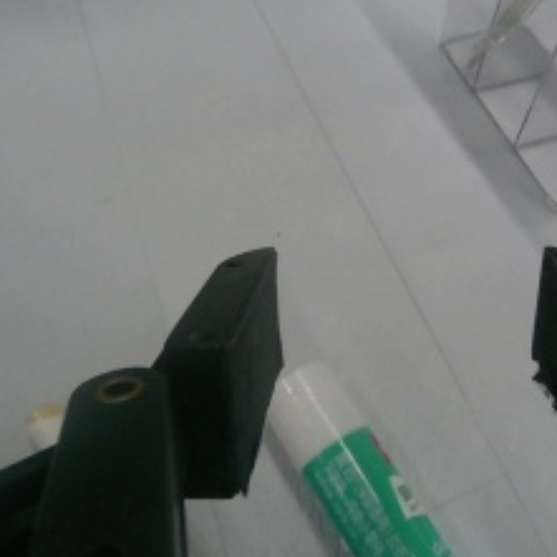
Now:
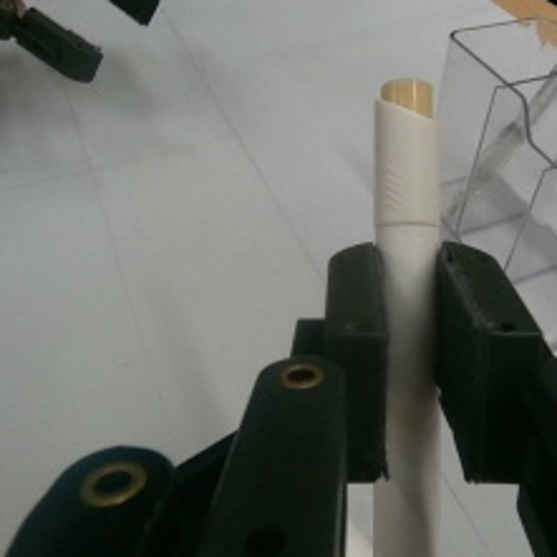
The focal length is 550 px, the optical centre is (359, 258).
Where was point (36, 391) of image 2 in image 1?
[14, 222]
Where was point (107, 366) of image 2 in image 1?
[87, 202]
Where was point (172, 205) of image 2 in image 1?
[165, 43]
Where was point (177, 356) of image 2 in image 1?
[161, 197]
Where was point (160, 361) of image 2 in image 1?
[142, 201]
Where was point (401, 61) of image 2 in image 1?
out of view
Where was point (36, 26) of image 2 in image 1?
out of view
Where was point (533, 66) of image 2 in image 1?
out of view
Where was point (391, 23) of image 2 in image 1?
out of view
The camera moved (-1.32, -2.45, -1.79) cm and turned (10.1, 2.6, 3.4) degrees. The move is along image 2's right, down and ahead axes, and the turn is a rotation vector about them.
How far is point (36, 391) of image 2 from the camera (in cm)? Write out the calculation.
In image 1: (14, 222)
Lens distortion: small
Corrected for the turn = (14, 222) rotated by (-10.1, -2.6, -3.4) degrees = (-23, 342)
Disparity in x = -23 - 36 = -59 px
Pixels from centre = -23 - 359 = -382 px
Depth = (focal length * move right - pixels from centre * move ahead) / disparity = (550 * (-1.32) - (-382) * (-1.79)) / (-59) = (-726 - 683.78) / (-59) = -1409.78 / (-59) = 23.9 cm
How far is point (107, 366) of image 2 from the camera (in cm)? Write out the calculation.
In image 1: (87, 202)
Lens distortion: small
Corrected for the turn = (87, 202) rotated by (-10.1, -2.6, -3.4) degrees = (55, 316)
Disparity in x = 55 - 107 = -52 px
Pixels from centre = 55 - 359 = -304 px
Depth = (focal length * move right - pixels from centre * move ahead) / disparity = (550 * (-1.32) - (-304) * (-1.79)) / (-52) = (-726 - 544.16) / (-52) = -1270.16 / (-52) = 24.4 cm
